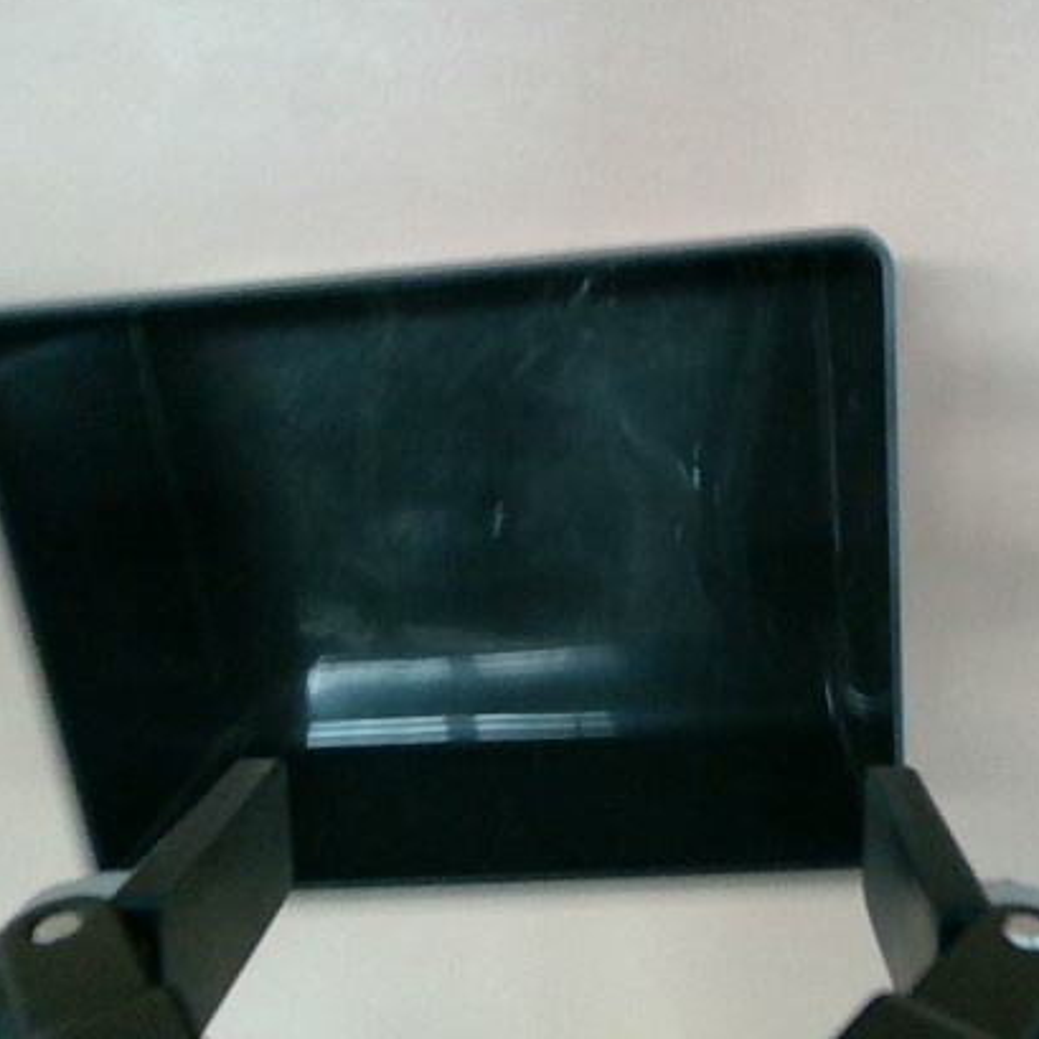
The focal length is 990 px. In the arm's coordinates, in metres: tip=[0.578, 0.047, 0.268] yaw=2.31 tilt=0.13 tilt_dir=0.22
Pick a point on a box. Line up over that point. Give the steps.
Box: at (593, 814)
Going straight down, the gripper lands at: (658, 441)
Gap right in the picture: about -0.025 m
Gap up in the picture: about -0.148 m
Picture right, in the arm's axes = (cos(yaw), sin(yaw)) = (cos(2.31), sin(2.31)) = (-0.674, 0.739)
Picture up, in the arm's axes = (-sin(yaw), cos(yaw)) = (-0.739, -0.674)
Move = gap right * picture right + gap up * picture up = -0.025 * (-0.674, 0.739) + (-0.148) * (-0.739, -0.674) = (0.126, 0.081) m
New position = tip + move = (0.578, 0.047) + (0.126, 0.081) = (0.704, 0.128) m
Length of the move = sqrt(0.126^2 + 0.081^2) = 0.150 m
Already lined up (within 0.02 m)? 0.150 >= 0.02, so no
